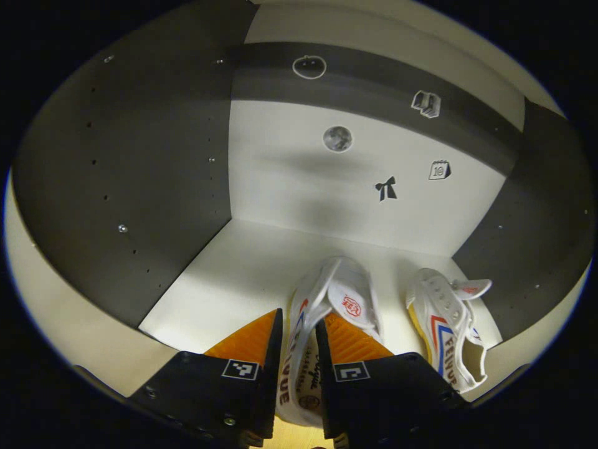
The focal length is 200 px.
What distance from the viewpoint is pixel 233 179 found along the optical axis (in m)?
0.290

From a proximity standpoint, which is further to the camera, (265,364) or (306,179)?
(306,179)

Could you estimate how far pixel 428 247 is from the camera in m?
0.320

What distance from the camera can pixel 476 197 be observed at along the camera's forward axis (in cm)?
22.6

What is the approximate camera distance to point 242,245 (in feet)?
0.908

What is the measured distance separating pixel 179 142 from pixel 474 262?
1.581 feet

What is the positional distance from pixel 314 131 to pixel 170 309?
10.91 inches

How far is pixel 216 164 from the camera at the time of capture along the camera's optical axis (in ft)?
0.782

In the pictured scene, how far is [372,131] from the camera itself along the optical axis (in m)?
0.204

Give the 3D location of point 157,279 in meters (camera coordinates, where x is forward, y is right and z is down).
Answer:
(0.156, -0.143, 0.062)

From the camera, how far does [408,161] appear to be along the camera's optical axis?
22.1 cm

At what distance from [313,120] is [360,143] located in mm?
65

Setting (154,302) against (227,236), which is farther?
(227,236)

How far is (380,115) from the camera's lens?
18.7cm

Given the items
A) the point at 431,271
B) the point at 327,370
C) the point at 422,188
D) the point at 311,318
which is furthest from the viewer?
the point at 422,188

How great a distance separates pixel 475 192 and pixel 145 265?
44.0 centimetres

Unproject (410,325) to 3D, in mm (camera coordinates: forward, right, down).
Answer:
(174, 125, 130)
